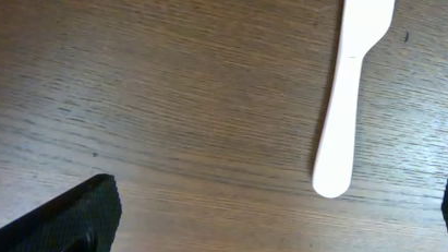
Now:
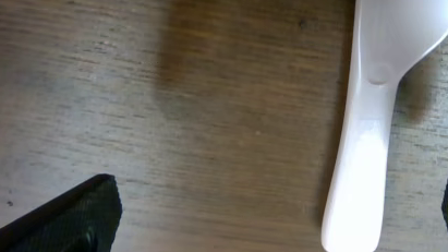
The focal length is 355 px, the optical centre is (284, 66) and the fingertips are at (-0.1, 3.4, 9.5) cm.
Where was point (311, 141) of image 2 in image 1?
[313, 100]
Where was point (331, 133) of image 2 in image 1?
[325, 94]
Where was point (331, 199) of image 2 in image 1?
[321, 146]
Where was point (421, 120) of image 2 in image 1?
[374, 86]
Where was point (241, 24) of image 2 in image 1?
[285, 24]
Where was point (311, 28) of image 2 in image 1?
[319, 28]
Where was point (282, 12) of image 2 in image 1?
[306, 18]
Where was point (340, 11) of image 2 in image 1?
[334, 19]
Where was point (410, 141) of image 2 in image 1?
[368, 101]
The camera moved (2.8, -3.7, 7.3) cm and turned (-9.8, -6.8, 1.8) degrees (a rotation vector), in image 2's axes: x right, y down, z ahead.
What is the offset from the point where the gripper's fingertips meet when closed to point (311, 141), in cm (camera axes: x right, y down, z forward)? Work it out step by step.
Match in image 1: (313, 100)
Lens distortion: small
Without the rotation = (313, 100) rotated by (9.8, 6.8, -1.8) degrees = (356, 38)
Disparity in y = 38 - 141 = -103 px
Pixels from centre = 38 - 66 = -28 px
Depth = (focal length * move down - pixels from centre * move ahead) / disparity = (355 * (-3.7) - (-28) * 7.3) / (-103) = (-1313.5 - (-204.4)) / (-103) = -1109.1 / (-103) = 10.8 cm
Right of the camera = (x - centre x) * depth / focal length = (311 - 284) * 10.8 / 355 = 0.8 cm
Down from the camera = (y - centre y) * depth / focal length = (141 - 66) * 10.8 / 355 = 2.3 cm
Offset = (right, down, depth) - fingertips = (0.8, 2.3, 10.8) - (-0.1, 3.4, 9.5) = (0.9, -1.1, 1.3) cm
Between the fingers? no
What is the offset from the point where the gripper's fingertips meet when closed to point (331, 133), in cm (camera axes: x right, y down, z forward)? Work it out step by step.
Match in image 1: (325, 94)
Lens distortion: small
Without the rotation = (325, 94) rotated by (9.8, 6.8, -1.8) degrees = (369, 31)
Disparity in y = 31 - 133 = -102 px
Pixels from centre = 31 - 66 = -35 px
Depth = (focal length * move down - pixels from centre * move ahead) / disparity = (355 * (-3.7) - (-35) * 7.3) / (-102) = (-1313.5 - (-255.5)) / (-102) = -1058 / (-102) = 10.4 cm
Right of the camera = (x - centre x) * depth / focal length = (331 - 284) * 10.4 / 355 = 1.4 cm
Down from the camera = (y - centre y) * depth / focal length = (133 - 66) * 10.4 / 355 = 2.0 cm
Offset = (right, down, depth) - fingertips = (1.4, 2.0, 10.4) - (-0.1, 3.4, 9.5) = (1.5, -1.4, 0.9) cm
Between the fingers? maybe
